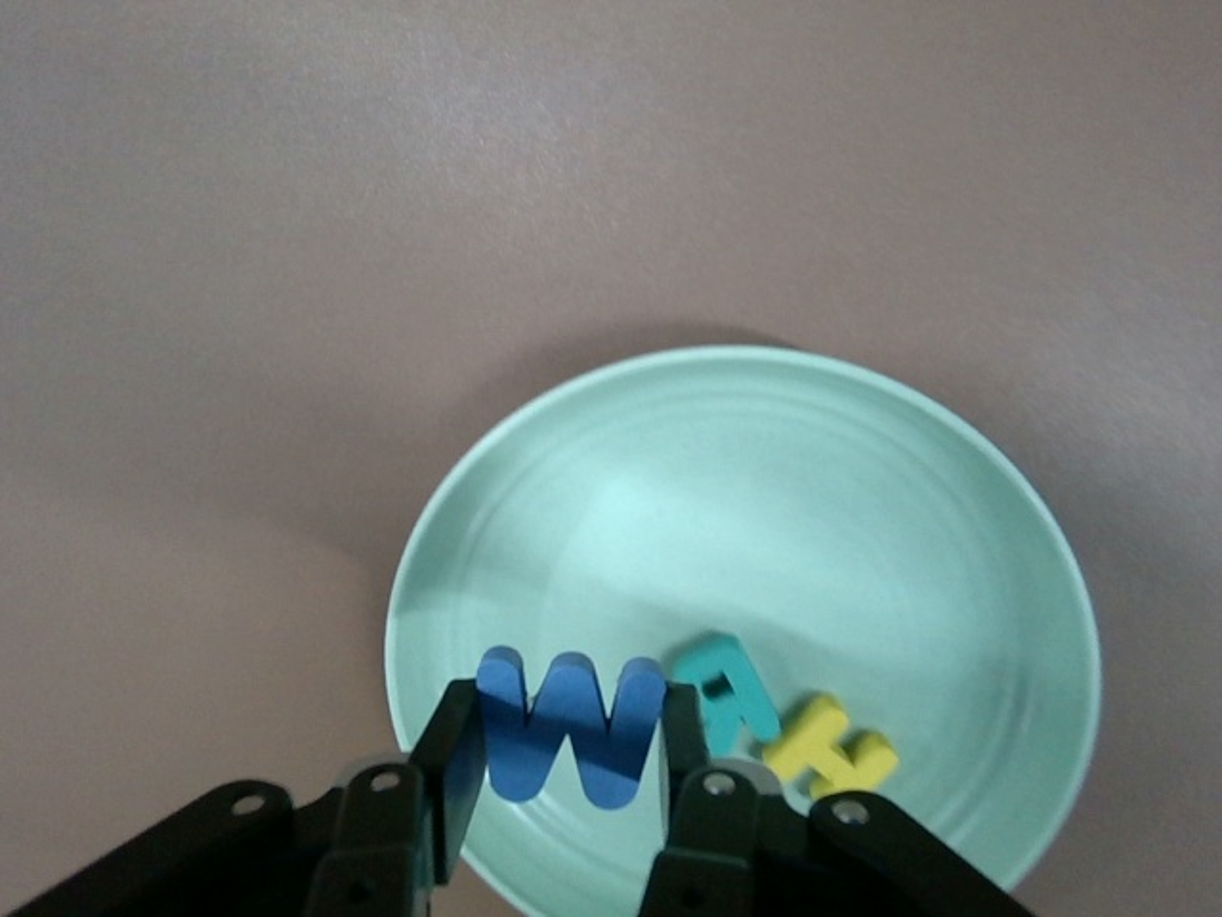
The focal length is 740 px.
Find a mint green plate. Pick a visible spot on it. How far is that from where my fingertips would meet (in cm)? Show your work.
Where the fingertips would meet: at (570, 746), depth ≈ 16.4 cm
Mint green plate: at (787, 501), depth ≈ 21.7 cm
Ahead = object depth - fingertip depth = 21.7 - 16.4 = 5.3 cm
Right of the fingertips ≈ 6.0 cm
Down from the fingertips ≈ -5.2 cm
Total distance = sqrt(ahead^2 + right^2 + down^2) = sqrt(5.3^2 + 6.0^2 + (-5.2)^2) = 9.5 cm
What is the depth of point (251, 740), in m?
0.266
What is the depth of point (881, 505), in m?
0.213
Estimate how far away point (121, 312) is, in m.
0.232
